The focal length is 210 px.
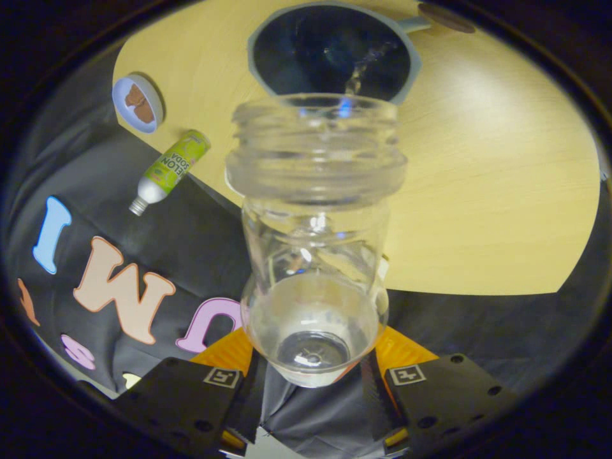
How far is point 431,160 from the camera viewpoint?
18.7 cm

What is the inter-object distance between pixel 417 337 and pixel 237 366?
2.471 feet

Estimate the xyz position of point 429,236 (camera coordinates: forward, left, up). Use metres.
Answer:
(0.317, -0.214, -0.013)

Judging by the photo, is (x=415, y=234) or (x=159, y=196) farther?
(x=415, y=234)

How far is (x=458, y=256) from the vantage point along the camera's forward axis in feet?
1.07

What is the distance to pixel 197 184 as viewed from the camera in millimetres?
625

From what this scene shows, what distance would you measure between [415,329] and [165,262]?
900mm

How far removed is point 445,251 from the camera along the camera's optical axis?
0.33 metres

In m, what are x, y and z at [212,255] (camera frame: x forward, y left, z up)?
(0.644, 0.312, -0.095)

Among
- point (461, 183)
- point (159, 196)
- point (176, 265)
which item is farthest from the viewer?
point (176, 265)

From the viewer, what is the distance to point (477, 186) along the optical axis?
6.94 inches

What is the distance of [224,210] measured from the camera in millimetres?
674

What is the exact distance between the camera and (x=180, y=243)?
58.7cm

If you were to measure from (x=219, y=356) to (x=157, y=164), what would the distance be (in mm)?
322

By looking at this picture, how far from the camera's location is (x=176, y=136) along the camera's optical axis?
343mm

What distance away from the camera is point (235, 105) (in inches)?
8.69

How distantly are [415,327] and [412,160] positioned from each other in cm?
69.7

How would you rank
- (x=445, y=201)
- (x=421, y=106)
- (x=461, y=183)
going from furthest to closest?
(x=445, y=201) → (x=461, y=183) → (x=421, y=106)

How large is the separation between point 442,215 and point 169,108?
0.50 meters

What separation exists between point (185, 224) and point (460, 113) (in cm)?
71.9

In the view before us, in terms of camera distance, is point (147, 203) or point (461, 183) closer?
point (461, 183)

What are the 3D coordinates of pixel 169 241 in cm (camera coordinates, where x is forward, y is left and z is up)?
(56.7, 44.0, -4.0)
